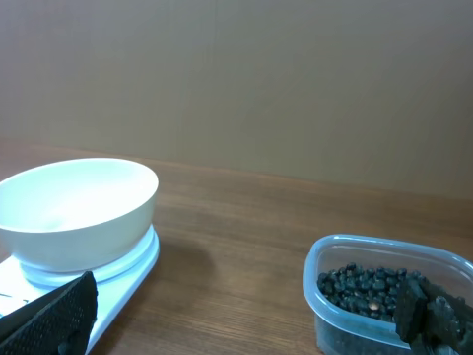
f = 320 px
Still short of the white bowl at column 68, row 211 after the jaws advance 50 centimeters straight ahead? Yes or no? no
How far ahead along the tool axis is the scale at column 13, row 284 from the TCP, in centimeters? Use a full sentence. In the pointing direction, the distance still to close between the jaws and the scale at column 13, row 284 is 17 centimeters.
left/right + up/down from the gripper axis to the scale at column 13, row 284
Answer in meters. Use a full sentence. The in-plane displacement from the gripper axis to the scale at column 13, row 284 amounts to 0.24 meters to the left and 0.16 meters down.
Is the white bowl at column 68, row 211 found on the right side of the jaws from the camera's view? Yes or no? no
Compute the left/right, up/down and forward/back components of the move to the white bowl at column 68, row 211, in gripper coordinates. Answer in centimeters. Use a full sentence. Measured from the fingertips in the gripper frame, the white bowl at column 68, row 211 lies 23 centimeters to the left, 13 centimeters down and 27 centimeters forward.
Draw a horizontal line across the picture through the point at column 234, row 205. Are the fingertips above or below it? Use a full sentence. In the picture, the fingertips are below the point at column 234, row 205.
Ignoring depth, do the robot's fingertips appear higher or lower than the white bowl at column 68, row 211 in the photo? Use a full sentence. In the photo, the robot's fingertips appear lower than the white bowl at column 68, row 211.
